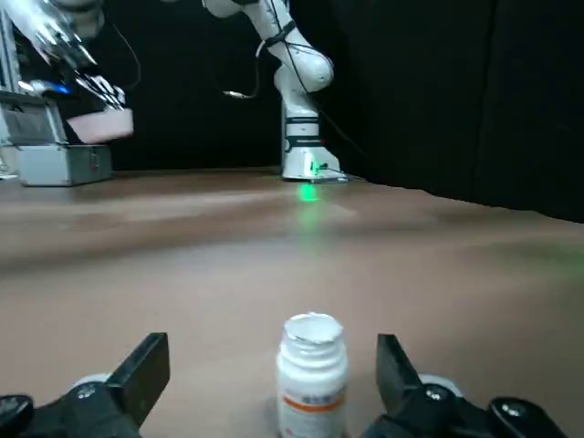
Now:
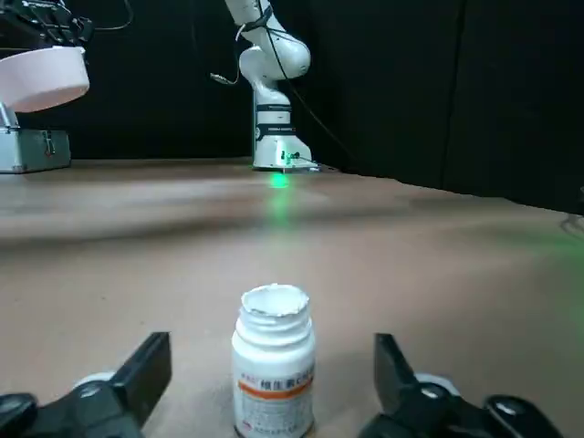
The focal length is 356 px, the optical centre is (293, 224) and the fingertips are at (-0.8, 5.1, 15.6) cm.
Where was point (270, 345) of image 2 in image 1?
[310, 366]
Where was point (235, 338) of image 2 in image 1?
[280, 358]
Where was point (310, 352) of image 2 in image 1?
[343, 374]
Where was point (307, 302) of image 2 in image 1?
[340, 331]
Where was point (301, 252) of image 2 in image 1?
[328, 267]
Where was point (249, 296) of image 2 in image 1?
[292, 324]
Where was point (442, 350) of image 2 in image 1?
[460, 368]
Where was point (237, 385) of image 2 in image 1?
[282, 398]
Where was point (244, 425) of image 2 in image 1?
[287, 432]
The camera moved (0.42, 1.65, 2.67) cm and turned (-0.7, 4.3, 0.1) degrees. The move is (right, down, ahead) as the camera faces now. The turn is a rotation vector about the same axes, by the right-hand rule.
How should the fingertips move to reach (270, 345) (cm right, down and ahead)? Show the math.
In image 1: (310, 366)
Lens distortion: small
Without the rotation = (310, 366) rotated by (0.7, -4.3, -0.1) degrees = (283, 361)
Disparity in y = 361 - 345 = 16 px
Pixels from centre = 361 - 224 = 137 px
Depth = (focal length × move down - pixels from centre × move ahead) / disparity = (356 × 1.65 - 137 × 2.67) / 16 = (587.4 - 365.79) / 16 = 221.61 / 16 = 13.9 cm
Right of the camera = (x - centre x) × depth / focal length = (270 - 293) × 13.9 / 356 = -0.9 cm
Down from the camera = (y - centre y) × depth / focal length = (345 - 224) × 13.9 / 356 = 4.7 cm
From the fingertips = (right, down, depth) - fingertips = (-0.9, 4.7, 13.9) - (-0.8, 5.1, 15.6) = (-0.1, -0.4, -1.7) cm
Between the fingers? yes
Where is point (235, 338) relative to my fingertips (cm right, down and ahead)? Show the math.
In image 1: (280, 358)
Lens distortion: small
Without the rotation = (280, 358) rotated by (0.7, -4.3, -0.1) degrees = (253, 354)
Disparity in x = 253 - 235 = 18 px
Pixels from centre = 253 - 293 = -40 px
Depth = (focal length × move right - pixels from centre × move ahead) / disparity = (356 × 0.42 - (-40) × 2.67) / 18 = (149.52 - (-106.8)) / 18 = 256.32 / 18 = 14.2 cm
Right of the camera = (x - centre x) × depth / focal length = (235 - 293) × 14.2 / 356 = -2.3 cm
Down from the camera = (y - centre y) × depth / focal length = (338 - 224) × 14.2 / 356 = 4.5 cm
From the fingertips = (right, down, depth) - fingertips = (-2.3, 4.5, 14.2) - (-0.8, 5.1, 15.6) = (-1.5, -0.6, -1.4) cm
Between the fingers? yes
